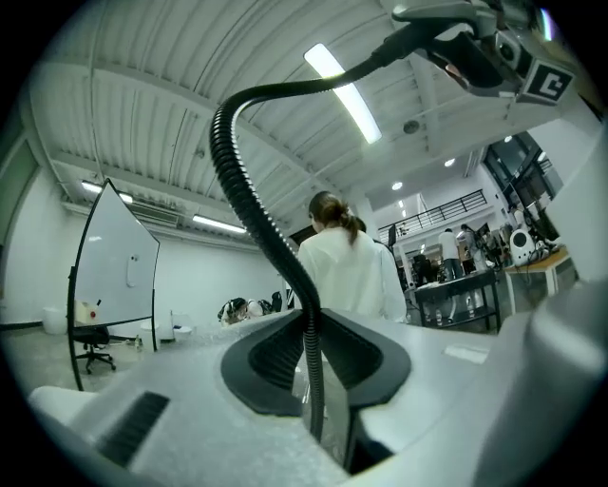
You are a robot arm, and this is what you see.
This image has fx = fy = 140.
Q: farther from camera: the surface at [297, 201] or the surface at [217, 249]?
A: Looks like the surface at [217, 249].
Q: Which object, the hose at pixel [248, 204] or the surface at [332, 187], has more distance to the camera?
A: The farther one is the surface at [332, 187].
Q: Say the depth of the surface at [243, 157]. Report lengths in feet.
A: That's 6 ft.
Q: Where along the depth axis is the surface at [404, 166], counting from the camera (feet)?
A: Maybe 7 ft.
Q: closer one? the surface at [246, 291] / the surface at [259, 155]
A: The surface at [259, 155].
